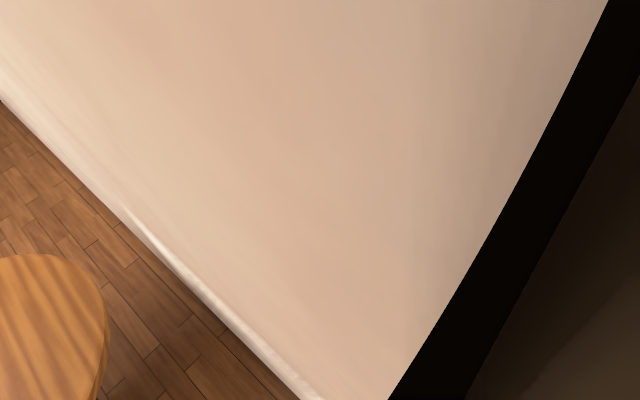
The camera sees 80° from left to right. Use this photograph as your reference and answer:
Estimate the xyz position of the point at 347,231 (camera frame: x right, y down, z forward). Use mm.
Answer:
(13, 15, 185)

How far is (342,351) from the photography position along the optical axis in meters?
0.371

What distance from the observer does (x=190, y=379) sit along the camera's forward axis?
1.549 meters

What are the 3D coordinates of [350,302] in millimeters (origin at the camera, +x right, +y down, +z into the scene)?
(20, 68, 254)

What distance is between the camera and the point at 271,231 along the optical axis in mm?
273

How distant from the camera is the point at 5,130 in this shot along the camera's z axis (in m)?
3.038

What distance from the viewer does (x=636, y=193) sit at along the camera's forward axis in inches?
3.06

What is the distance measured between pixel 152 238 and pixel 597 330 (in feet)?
4.330

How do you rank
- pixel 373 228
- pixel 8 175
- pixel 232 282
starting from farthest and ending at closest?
1. pixel 8 175
2. pixel 232 282
3. pixel 373 228

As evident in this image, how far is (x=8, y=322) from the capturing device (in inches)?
44.46

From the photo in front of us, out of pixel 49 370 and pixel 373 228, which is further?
pixel 49 370

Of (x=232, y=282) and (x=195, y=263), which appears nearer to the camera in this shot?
(x=232, y=282)

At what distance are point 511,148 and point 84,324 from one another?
1.282 metres

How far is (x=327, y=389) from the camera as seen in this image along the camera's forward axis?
2.145 ft

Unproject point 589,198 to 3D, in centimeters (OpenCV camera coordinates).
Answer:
(6.1, 0.0, 8.6)

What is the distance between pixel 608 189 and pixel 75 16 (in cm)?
31.6

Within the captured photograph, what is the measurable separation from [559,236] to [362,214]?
0.257ft

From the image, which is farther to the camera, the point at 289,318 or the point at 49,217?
the point at 49,217

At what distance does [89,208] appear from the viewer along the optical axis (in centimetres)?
230.1

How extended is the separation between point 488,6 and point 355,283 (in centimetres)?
17.4

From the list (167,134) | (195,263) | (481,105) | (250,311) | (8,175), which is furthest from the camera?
(8,175)

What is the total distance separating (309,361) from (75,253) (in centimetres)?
200.0

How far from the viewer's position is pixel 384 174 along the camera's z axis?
0.133 metres
